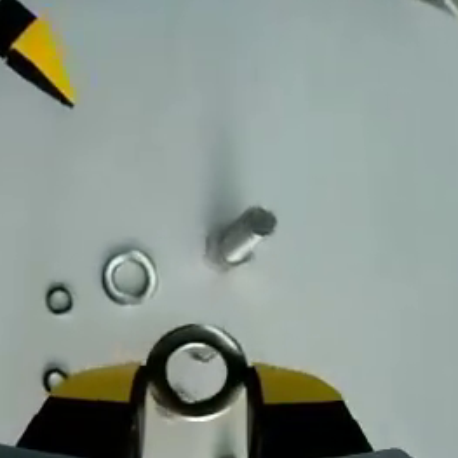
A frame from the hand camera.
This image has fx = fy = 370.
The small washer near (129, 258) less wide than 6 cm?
Yes.
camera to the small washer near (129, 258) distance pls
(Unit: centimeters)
23.4 cm.
